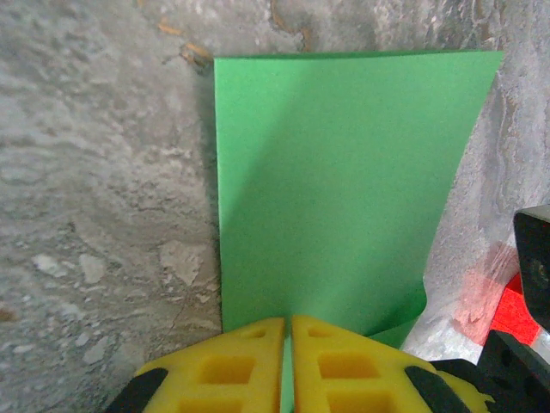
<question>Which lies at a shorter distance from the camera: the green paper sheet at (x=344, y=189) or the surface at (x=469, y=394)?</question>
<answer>Going with the green paper sheet at (x=344, y=189).</answer>
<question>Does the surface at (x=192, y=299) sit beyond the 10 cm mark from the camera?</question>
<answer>no</answer>
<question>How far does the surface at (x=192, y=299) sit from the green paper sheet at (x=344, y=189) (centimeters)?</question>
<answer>Best guess: 4.4 cm.</answer>
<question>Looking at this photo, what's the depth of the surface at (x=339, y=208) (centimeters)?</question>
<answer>Roughly 8.6 cm from the viewpoint.</answer>
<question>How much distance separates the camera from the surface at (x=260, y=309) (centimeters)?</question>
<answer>Close to 8.4 cm.</answer>
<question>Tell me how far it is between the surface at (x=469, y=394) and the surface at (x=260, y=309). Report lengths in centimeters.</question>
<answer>approx 8.0 cm</answer>
